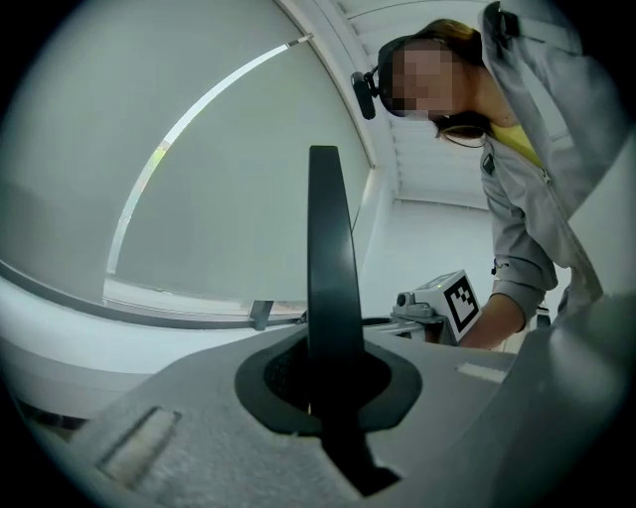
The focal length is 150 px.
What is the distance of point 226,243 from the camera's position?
2.037ft

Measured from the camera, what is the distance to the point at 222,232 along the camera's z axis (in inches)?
23.48

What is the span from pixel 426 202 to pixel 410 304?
310.2 cm

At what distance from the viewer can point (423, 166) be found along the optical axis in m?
1.903

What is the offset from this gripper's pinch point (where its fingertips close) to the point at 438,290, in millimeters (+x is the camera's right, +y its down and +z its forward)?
(129, -9, 32)

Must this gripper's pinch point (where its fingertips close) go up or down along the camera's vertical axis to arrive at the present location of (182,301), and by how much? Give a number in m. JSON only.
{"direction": "down", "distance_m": 0.200}

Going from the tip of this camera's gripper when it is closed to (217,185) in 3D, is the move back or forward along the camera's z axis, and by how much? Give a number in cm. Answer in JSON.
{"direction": "forward", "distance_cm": 42.2}

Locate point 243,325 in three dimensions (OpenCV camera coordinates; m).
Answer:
(-0.494, 0.492, 0.872)

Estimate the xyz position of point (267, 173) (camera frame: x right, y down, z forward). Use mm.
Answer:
(-270, -417, 719)

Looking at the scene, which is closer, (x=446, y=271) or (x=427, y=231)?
(x=446, y=271)

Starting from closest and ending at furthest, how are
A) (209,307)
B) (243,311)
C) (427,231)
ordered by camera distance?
(209,307), (243,311), (427,231)

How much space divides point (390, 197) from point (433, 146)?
105.8 cm

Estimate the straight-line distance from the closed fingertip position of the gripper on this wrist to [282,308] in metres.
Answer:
1.329

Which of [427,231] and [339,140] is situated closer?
[339,140]

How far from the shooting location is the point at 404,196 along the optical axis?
8.228 feet

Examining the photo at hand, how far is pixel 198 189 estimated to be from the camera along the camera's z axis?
1.554 ft

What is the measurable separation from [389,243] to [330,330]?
9.150ft

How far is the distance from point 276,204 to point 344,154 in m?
0.966

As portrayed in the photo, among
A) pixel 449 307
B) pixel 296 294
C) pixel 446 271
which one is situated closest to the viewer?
pixel 449 307

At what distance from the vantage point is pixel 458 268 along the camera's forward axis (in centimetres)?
193.0

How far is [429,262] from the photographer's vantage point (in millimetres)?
2166

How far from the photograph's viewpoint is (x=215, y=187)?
0.527 metres

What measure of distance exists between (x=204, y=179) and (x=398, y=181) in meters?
2.825

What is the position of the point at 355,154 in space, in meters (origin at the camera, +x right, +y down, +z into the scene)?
(0.408, -1.099, 1.490)

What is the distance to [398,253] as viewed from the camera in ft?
7.981

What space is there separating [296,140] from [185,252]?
872 millimetres

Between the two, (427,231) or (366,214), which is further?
(427,231)
